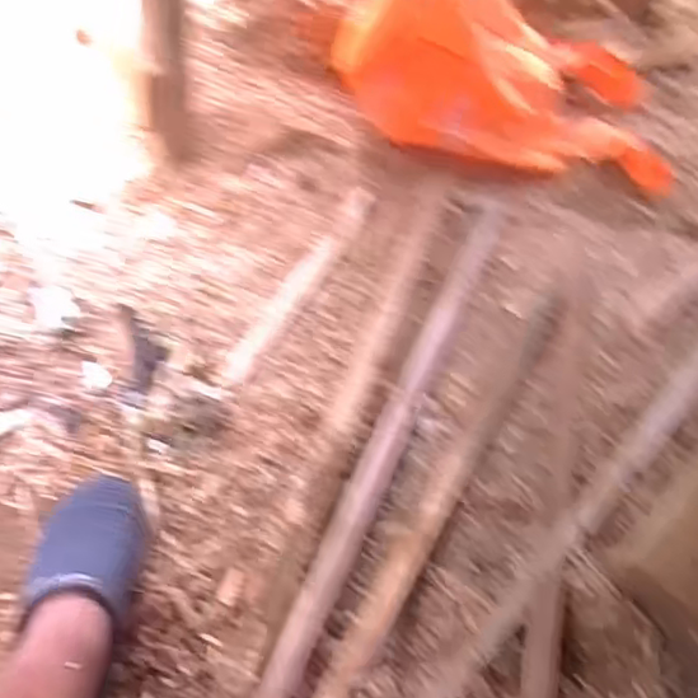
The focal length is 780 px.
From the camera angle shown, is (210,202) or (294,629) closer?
(294,629)

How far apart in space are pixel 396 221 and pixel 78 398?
1.649ft

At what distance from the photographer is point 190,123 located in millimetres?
1129

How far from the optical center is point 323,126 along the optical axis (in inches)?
46.36

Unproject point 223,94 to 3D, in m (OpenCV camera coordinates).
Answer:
(-0.185, -0.371, 1.155)

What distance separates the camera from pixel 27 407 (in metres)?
0.845

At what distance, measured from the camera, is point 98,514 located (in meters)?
0.747

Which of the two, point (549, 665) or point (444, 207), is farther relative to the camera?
point (444, 207)

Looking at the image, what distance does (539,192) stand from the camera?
1168mm

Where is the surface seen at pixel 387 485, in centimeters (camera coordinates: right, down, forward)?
(4.0, 14.5, 82.8)

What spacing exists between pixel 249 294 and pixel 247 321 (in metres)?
0.047

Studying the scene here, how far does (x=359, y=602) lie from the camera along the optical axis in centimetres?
75.3

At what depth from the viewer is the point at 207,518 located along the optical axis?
79.7cm

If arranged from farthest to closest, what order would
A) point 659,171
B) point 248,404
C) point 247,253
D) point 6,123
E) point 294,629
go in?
point 6,123, point 659,171, point 247,253, point 248,404, point 294,629

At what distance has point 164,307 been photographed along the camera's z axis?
3.176ft

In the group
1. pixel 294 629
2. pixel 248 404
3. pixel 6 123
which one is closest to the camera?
pixel 294 629

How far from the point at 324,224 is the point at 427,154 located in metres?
0.247

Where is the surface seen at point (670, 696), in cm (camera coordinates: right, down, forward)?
(29.7, 32.2, 73.8)

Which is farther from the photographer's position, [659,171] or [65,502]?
[659,171]

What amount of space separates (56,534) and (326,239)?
523mm

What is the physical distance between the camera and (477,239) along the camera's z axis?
43.19 inches

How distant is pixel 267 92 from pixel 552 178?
432mm

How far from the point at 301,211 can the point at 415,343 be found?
26.8cm
